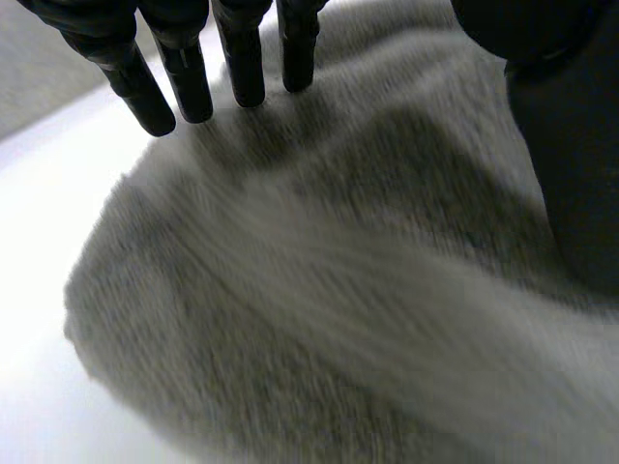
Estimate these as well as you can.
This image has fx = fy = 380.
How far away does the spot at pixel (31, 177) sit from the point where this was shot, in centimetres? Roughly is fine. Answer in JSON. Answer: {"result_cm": 41}
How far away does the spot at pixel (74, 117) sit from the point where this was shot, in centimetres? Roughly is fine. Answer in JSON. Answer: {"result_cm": 53}
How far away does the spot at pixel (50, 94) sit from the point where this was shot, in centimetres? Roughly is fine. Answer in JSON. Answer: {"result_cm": 59}
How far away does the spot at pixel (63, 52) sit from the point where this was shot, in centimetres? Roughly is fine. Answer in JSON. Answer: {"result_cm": 58}
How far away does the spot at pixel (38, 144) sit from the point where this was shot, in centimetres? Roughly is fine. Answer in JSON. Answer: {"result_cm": 50}
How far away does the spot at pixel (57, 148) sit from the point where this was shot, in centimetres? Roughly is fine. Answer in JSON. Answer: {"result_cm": 45}
